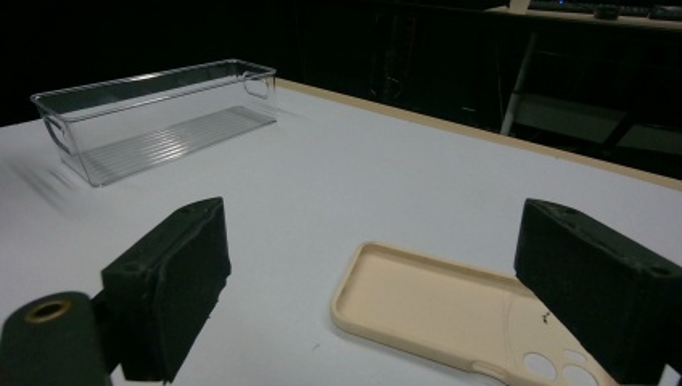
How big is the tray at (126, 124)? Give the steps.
True span ≈ 25.7 cm
Edge pixels: (55, 142), (273, 103)
Span in pixels = √((273 - 55)² + (142 - 103)²) = 221 px
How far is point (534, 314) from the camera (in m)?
0.232
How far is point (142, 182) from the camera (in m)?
0.362
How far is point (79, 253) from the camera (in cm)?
27.0
